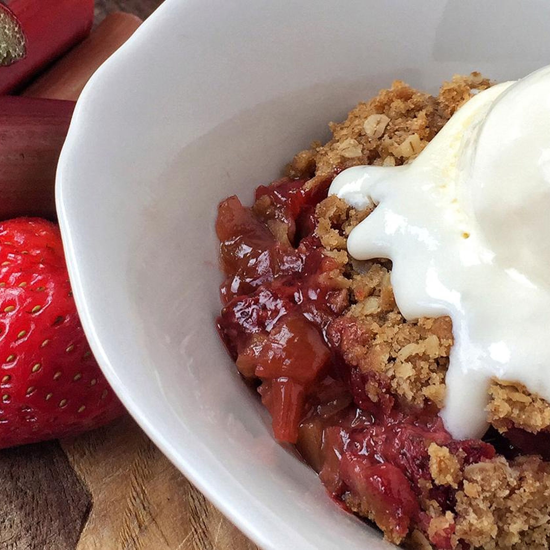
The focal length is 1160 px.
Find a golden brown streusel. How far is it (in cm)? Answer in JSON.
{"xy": [387, 127], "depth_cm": 21.8}
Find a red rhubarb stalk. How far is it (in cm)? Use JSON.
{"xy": [85, 59], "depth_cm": 28.1}
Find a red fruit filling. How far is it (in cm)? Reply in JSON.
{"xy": [315, 371], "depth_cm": 19.5}
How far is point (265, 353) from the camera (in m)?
0.20
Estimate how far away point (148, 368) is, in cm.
18.6
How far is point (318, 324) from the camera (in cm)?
19.9
